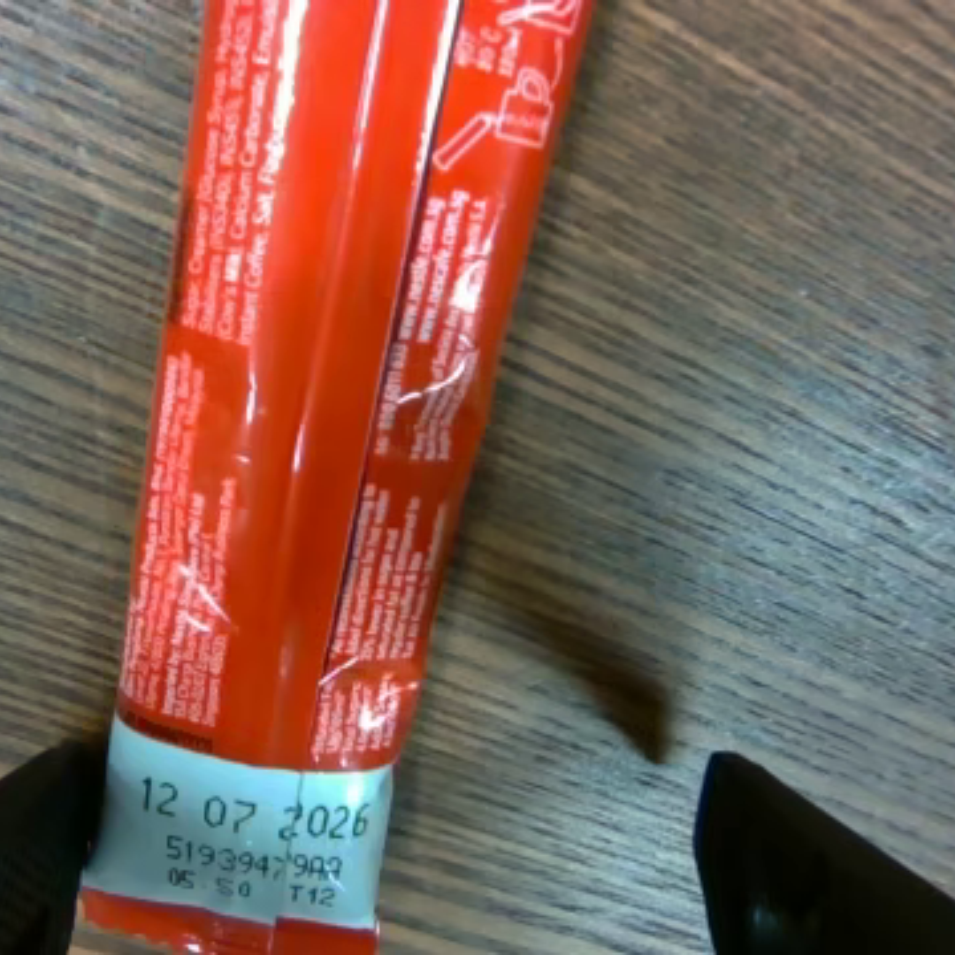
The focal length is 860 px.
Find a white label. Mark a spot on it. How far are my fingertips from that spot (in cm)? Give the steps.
Where the fingertips would meet: pixel (390, 791), depth ≈ 9.5 cm
White label: pixel (237, 839), depth ≈ 8.4 cm
Forward = object depth - fingertip depth = 8.4 - 9.5 = -1.1 cm
Right of the fingertips ≈ -1.5 cm
Down from the fingertips ≈ 0.1 cm
Straight-line distance = sqrt(forward^2 + right^2 + down^2) = sqrt((-1.1)^2 + (-1.5)^2 + 0.1^2) = 1.9 cm
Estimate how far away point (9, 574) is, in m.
0.087
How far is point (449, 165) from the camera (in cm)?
6.8
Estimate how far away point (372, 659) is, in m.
0.080
